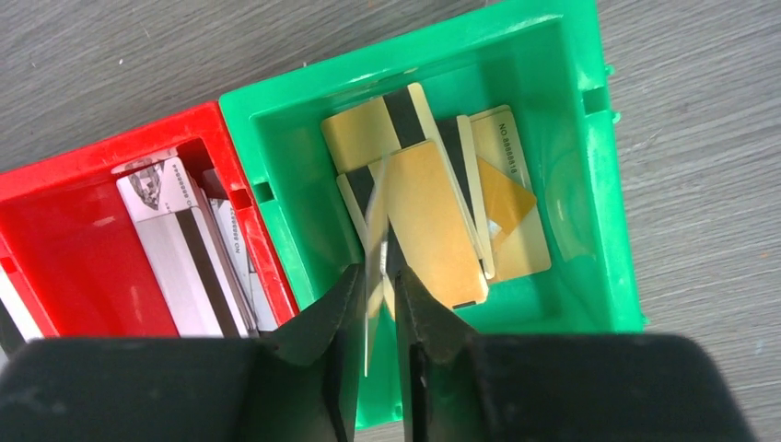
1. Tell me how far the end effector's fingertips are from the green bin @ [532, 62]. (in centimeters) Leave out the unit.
9.9
